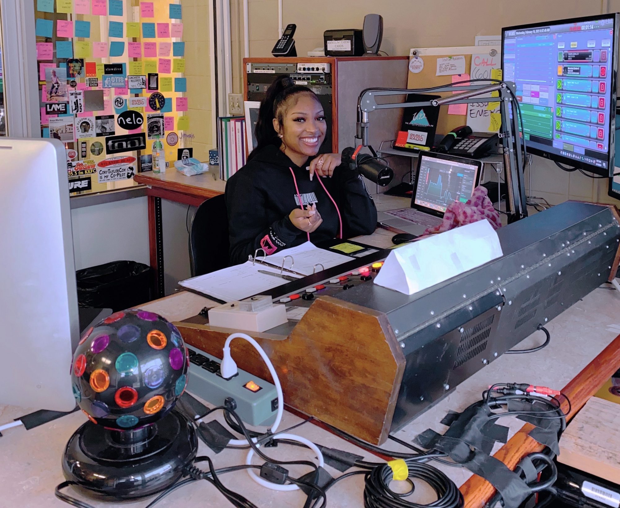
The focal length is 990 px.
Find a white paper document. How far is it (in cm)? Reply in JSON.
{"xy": [259, 281], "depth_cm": 265.7}
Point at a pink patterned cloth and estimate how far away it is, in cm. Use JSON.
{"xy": [468, 213], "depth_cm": 277.0}
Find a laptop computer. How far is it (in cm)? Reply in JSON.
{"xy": [434, 192], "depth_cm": 335.6}
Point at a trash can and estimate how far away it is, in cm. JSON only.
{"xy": [115, 285], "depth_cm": 388.5}
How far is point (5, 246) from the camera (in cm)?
194.5
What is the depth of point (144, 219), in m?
4.298
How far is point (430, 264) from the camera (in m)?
2.101
